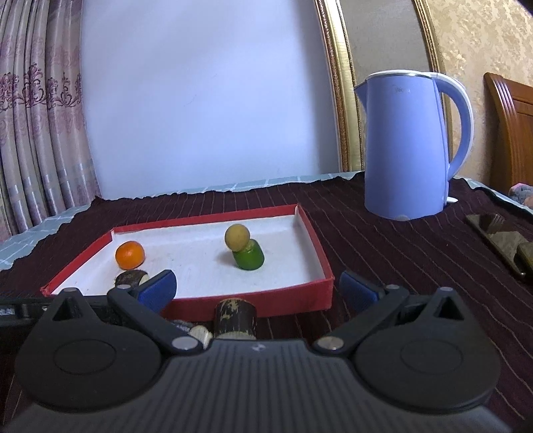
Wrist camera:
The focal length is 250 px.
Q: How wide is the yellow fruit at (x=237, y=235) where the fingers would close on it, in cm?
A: about 2.8 cm
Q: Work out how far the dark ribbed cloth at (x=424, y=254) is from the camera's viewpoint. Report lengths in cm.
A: about 23.7 cm
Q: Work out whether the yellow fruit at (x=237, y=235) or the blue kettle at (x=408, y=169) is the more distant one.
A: the blue kettle
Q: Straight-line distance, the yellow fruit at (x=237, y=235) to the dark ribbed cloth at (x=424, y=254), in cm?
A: about 21.7 cm
